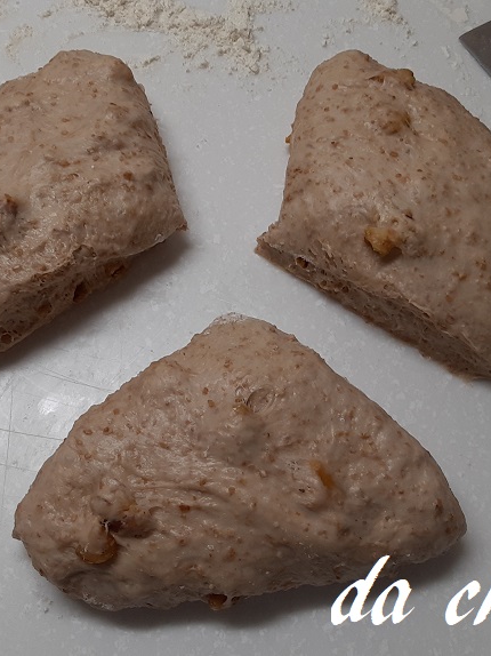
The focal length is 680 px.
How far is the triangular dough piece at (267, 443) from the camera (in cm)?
24.5
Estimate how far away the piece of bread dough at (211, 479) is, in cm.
24.5
